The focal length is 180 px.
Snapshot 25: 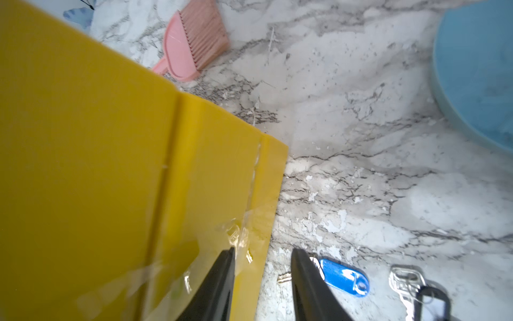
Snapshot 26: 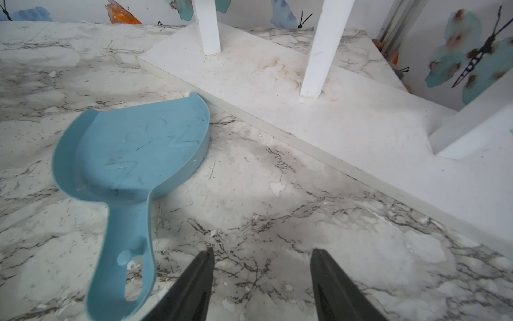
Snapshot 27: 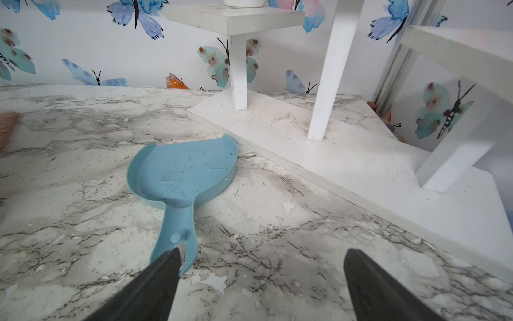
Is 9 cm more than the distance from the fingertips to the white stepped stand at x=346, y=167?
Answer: no
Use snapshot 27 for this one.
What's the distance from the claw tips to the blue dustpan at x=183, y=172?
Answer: From the fingertips, the distance to the blue dustpan at x=183, y=172 comes to 19 cm.
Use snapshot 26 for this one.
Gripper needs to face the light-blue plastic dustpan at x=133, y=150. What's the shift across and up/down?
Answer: For the TCP to aim directly at the light-blue plastic dustpan at x=133, y=150, the required in-plane correction is 13 cm to the left and 1 cm up.
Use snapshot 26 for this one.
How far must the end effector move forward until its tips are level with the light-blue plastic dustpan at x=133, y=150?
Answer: The approach-axis offset between the TCP and the light-blue plastic dustpan at x=133, y=150 is 11 cm.
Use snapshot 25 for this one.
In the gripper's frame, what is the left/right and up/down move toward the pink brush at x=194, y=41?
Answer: For the TCP to aim directly at the pink brush at x=194, y=41, the required in-plane correction is 10 cm to the left and 12 cm up.
